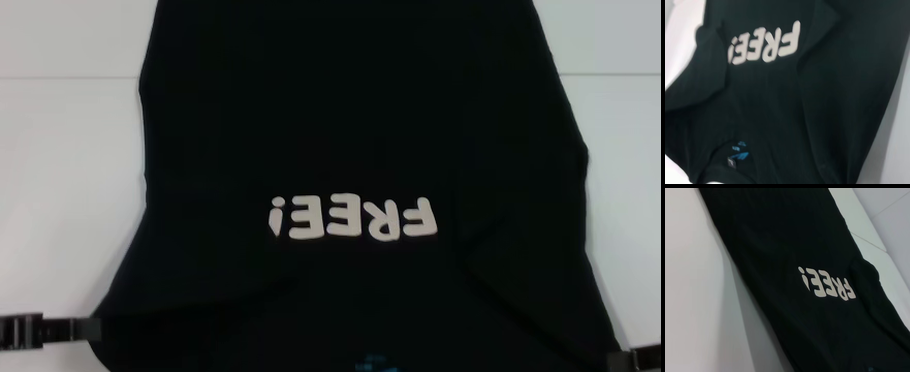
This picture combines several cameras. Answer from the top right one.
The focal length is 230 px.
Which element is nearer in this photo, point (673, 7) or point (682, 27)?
point (682, 27)

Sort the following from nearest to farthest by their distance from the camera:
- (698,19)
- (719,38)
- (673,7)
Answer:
(719,38), (698,19), (673,7)

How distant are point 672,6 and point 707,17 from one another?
37.0cm

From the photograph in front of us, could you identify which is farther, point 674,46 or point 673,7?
point 673,7

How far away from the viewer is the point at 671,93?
0.581 m

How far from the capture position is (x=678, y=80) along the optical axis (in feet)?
1.880

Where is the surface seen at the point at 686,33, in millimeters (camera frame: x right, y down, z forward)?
(-283, -162, 639)

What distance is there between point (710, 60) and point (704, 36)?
0.286 feet

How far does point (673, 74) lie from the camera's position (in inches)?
24.33

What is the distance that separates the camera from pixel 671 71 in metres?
0.636

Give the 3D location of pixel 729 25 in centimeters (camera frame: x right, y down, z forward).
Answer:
(-12.5, -13.8, 48.2)

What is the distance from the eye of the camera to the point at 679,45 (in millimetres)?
645

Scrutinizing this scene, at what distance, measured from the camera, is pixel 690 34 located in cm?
61.4

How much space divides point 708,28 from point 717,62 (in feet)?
0.404

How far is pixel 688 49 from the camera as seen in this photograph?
1.954 ft

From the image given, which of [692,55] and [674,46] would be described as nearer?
[692,55]

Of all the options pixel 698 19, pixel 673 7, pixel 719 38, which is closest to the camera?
pixel 719 38

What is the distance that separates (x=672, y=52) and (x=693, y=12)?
0.132m

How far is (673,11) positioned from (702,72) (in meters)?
0.427

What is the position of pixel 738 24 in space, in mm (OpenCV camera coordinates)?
(-102, -135, 460)

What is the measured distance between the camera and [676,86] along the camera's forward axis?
0.573 m

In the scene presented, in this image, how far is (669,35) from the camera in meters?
0.742

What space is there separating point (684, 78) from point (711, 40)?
0.115 metres
